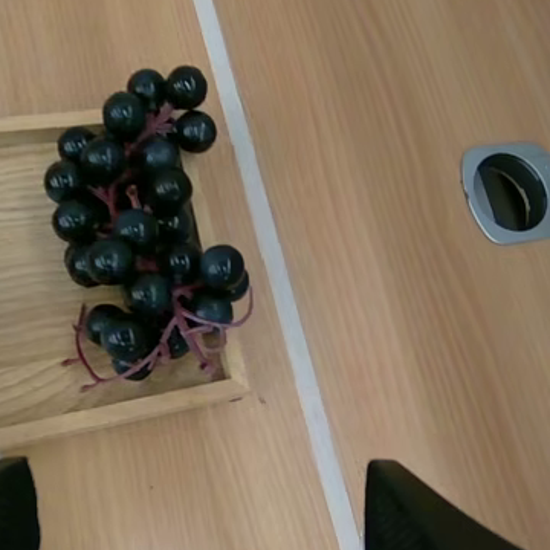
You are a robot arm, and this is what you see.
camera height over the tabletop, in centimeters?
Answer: 31.0 centimeters
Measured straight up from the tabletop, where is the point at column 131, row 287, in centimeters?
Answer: 5.7 centimeters
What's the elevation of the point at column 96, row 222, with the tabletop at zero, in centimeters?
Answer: 4.4 centimeters
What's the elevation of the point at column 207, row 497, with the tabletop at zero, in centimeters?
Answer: 0.0 centimeters
